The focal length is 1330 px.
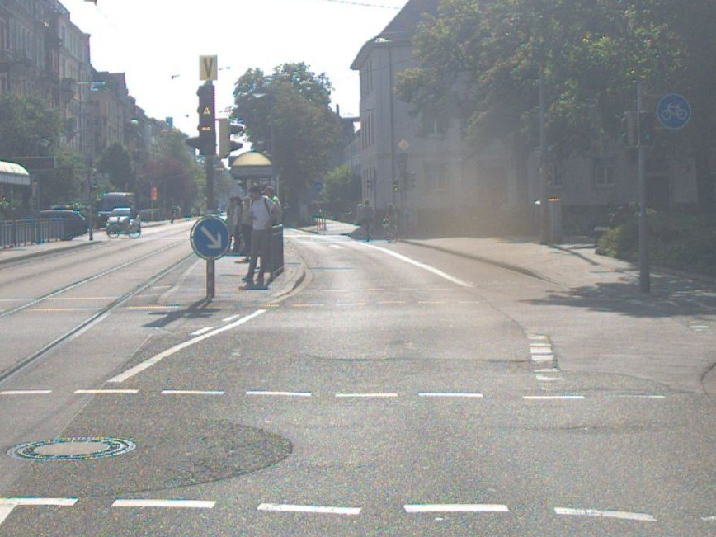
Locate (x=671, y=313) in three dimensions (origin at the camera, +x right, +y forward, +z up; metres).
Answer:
(4.15, 17.84, -0.57)

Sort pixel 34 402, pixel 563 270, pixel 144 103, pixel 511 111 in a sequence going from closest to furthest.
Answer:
1. pixel 34 402
2. pixel 144 103
3. pixel 563 270
4. pixel 511 111

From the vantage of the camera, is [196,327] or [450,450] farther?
[196,327]

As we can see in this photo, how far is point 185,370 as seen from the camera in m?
12.2

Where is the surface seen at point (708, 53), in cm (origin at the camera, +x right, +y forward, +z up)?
(704, 2674, 412)

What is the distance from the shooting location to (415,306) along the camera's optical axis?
20.0m

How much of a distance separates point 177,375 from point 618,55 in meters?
18.1

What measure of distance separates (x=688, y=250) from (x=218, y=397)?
19.0 m

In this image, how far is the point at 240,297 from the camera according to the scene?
69.2 ft

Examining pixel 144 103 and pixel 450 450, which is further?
pixel 144 103

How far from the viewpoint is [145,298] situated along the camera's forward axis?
21.9 meters

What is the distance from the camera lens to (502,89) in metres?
55.5

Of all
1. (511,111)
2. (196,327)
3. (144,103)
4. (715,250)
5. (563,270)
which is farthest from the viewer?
(511,111)

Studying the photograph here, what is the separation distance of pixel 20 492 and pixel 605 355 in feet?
25.7

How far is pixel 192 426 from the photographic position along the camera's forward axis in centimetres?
909

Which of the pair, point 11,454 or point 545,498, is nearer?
point 545,498

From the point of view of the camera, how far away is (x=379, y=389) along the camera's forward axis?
1095 cm

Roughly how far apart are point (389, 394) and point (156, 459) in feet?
10.5

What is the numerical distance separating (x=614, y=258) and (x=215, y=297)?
540 inches

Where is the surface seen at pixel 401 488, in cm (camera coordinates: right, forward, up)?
(23, 710, -110)

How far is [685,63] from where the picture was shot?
1175 inches

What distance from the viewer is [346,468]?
300 inches

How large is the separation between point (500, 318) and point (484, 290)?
6552 mm
